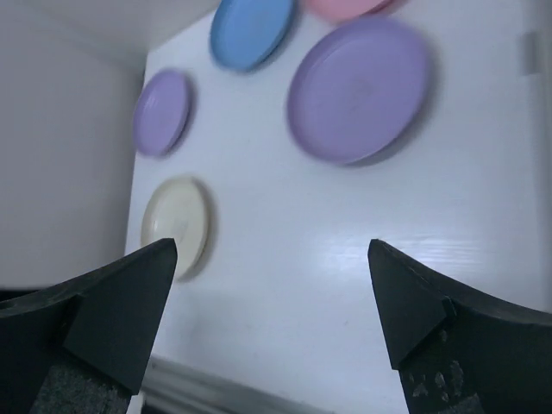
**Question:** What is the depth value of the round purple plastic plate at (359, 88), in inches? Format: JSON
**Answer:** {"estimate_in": 17.6}

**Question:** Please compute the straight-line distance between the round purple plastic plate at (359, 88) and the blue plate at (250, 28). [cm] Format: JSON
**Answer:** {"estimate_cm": 27.3}

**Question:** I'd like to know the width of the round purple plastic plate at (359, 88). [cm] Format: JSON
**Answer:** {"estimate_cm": 19.5}

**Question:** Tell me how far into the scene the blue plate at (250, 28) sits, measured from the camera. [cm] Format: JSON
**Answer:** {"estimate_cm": 60.0}

